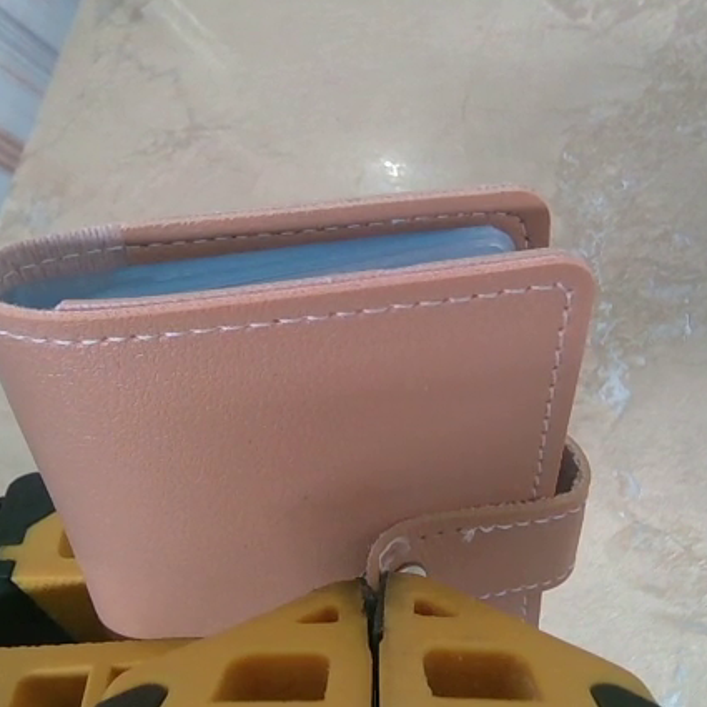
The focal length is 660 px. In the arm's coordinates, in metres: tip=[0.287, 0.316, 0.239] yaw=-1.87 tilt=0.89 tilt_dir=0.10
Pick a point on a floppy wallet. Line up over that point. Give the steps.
Floppy wallet: at (252, 444)
Where the gripper would land: (606, 604)
Gap right in the image ~ -0.006 m
Gap up in the image ~ 0.020 m
Image right, in the arm's axes = (cos(yaw), sin(yaw)) = (cos(-1.87), sin(-1.87)) = (-0.295, -0.956)
Image up, in the arm's axes = (-sin(yaw), cos(yaw)) = (0.956, -0.295)
Move = gap right * image right + gap up * image up = -0.006 * (-0.295, -0.956) + 0.020 * (0.956, -0.295) = (0.021, 0.000) m
New position = tip + move = (0.287, 0.316) + (0.021, 0.000) = (0.308, 0.316) m
Distance to move = sqrt(0.021**2 + 0.000**2) = 0.021 m
Lined up before the move (within 0.02 m)? 0.021 >= 0.02, so no
